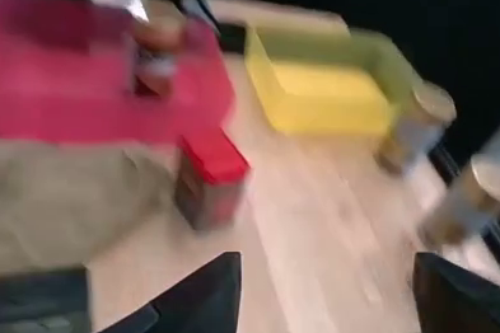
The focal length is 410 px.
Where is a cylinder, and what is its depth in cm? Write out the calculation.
Position in the image: (484, 193)
Endpoints: (448, 192), (489, 224)
Span in the image = √((489 - 448)² + (224 - 192)²) = 52 px
Actual span ≈ 5.5 cm
Distance from the camera = focal length × actual span / span in the image = 410 × 5.5 / 52 = 43.4 cm
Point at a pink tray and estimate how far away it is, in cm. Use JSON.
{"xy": [48, 61], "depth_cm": 50.5}
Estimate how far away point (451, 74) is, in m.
1.68
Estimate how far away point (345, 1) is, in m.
1.32
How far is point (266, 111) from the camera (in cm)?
56.4
